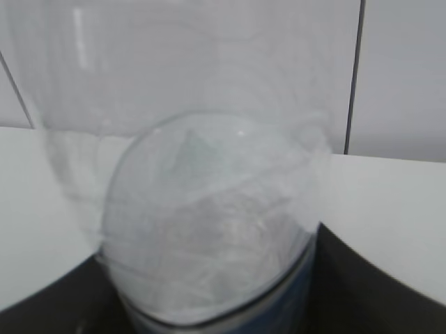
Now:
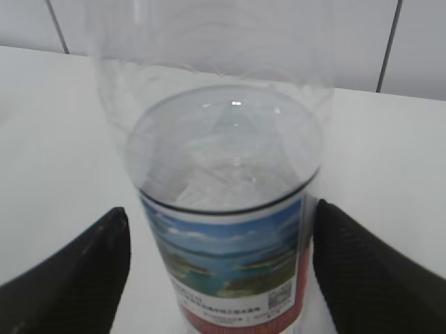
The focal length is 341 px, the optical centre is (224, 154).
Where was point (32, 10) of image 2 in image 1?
out of view
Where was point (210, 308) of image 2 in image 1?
out of view
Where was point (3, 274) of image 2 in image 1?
out of view
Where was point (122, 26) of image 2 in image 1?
[88, 102]
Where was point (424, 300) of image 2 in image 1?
on the gripper
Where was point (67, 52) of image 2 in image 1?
[33, 127]
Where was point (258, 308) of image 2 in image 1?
out of view
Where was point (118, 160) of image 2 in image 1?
[81, 251]
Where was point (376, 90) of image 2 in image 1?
[344, 152]
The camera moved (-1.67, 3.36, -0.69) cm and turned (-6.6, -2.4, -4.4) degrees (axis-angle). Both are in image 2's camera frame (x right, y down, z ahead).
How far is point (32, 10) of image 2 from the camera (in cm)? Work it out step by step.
Match in image 1: out of view, so can't triangulate
Depth ≈ 46.2 cm
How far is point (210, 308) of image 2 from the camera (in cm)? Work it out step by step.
Match in image 1: out of view, so can't triangulate
Depth ≈ 12.9 cm
